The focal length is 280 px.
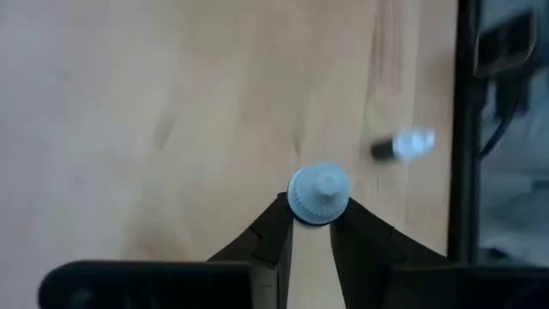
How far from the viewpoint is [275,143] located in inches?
7.52

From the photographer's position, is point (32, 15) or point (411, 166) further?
point (411, 166)

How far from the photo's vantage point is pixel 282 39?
205mm

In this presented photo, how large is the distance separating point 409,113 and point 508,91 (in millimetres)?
81

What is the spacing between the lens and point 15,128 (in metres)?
0.146

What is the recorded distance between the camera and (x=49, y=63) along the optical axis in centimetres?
15.5

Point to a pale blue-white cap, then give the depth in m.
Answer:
[319,195], 0.077 m

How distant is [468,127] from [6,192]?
0.331m

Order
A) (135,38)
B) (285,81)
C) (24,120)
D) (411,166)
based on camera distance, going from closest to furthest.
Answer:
(24,120) < (135,38) < (285,81) < (411,166)

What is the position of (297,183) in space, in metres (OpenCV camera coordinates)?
(0.006, 0.007, 0.080)

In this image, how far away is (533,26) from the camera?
21.3cm

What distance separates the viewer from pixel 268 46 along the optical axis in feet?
0.656

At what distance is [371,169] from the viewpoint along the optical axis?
21.3 cm

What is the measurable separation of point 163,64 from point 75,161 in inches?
3.00

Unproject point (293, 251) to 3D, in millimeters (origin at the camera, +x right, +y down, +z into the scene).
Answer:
(11, 63, 184)

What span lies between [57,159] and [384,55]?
24.3cm

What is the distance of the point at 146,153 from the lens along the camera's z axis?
0.164 metres

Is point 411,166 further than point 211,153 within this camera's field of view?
Yes
